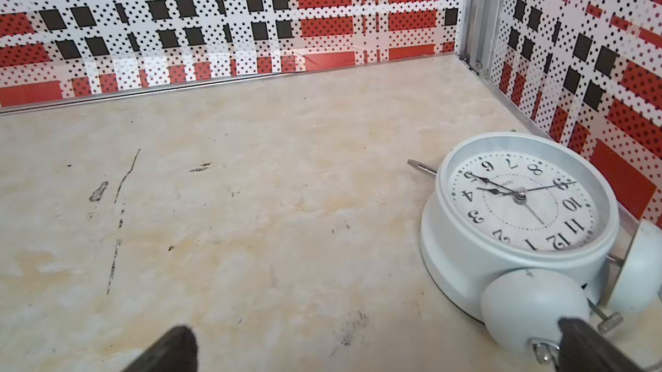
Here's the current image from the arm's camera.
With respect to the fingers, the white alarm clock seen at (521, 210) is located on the right.
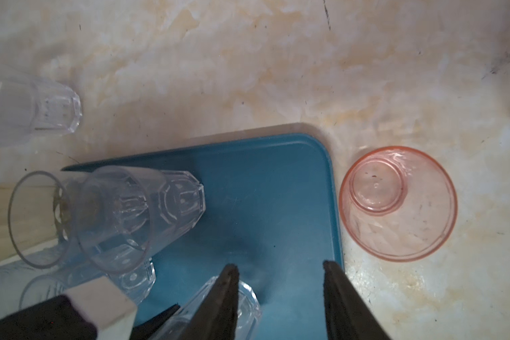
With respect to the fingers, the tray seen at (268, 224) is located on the left.
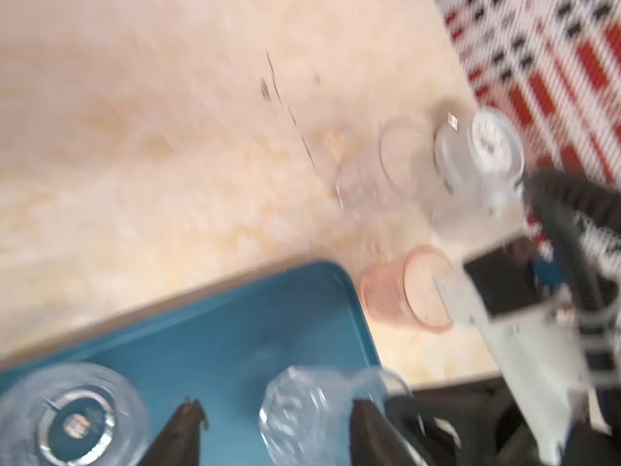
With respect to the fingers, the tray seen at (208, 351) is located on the left.
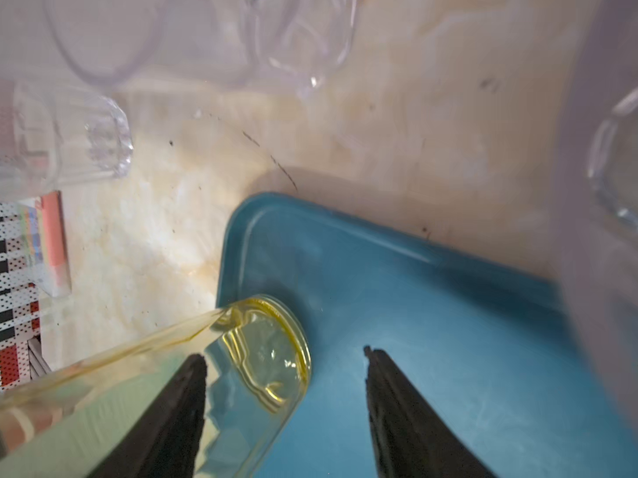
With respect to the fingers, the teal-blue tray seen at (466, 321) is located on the right.
